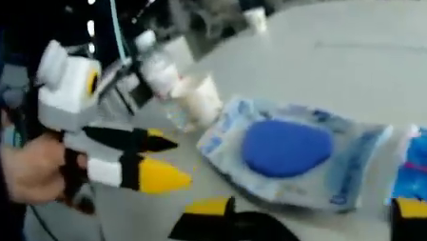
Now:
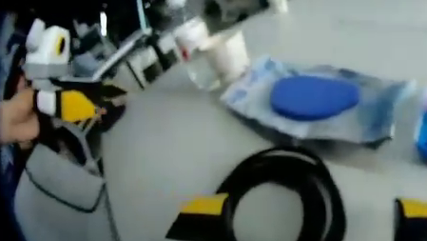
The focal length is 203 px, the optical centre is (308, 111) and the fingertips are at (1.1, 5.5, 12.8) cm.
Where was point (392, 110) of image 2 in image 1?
[361, 173]
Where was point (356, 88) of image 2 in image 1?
[329, 136]
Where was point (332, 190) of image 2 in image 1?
out of view
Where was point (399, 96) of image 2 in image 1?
[372, 150]
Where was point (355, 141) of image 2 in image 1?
[322, 208]
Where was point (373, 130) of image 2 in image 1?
[340, 197]
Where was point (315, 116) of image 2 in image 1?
[285, 173]
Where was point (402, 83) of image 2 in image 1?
[377, 130]
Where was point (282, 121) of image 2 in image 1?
[253, 178]
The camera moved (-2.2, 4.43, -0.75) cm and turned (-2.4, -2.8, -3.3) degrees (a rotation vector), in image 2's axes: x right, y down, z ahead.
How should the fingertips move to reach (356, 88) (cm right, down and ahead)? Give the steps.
In image 1: (329, 136)
Lens distortion: small
Corrected for the turn = (329, 136) rotated by (2.4, 2.8, 3.3) degrees = (338, 129)
Disparity in y = 129 - 88 = 41 px
Pixels from centre = 129 - 111 = 18 px
Depth = (focal length * move down - pixels from centre * move ahead) / disparity = (203 * 4.43 - 18 * (-0.75)) / 41 = (899.29 - (-13.5)) / 41 = 912.79 / 41 = 22.3 cm
Right of the camera = (x - centre x) * depth / focal length = (356 - 308) * 22.3 / 203 = 5.3 cm
Down from the camera = (y - centre y) * depth / focal length = (88 - 111) * 22.3 / 203 = -2.5 cm
Offset = (right, down, depth) - fingertips = (5.3, -2.5, 22.3) - (1.1, 5.5, 12.8) = (4.2, -8.0, 9.5) cm
Would closing now pinch that exact spot? no
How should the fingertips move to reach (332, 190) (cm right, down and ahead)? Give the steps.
In image 1: out of view, so can't triangulate
Depth by eye ~ 13.2 cm
Right of the camera ~ 1.7 cm
Down from the camera ~ 5.5 cm
Offset = (right, down, depth) - fingertips = (1.7, 5.5, 13.2) - (1.1, 5.5, 12.8) = (0.6, 0.0, 0.4) cm
Would closing now pinch that exact spot? yes
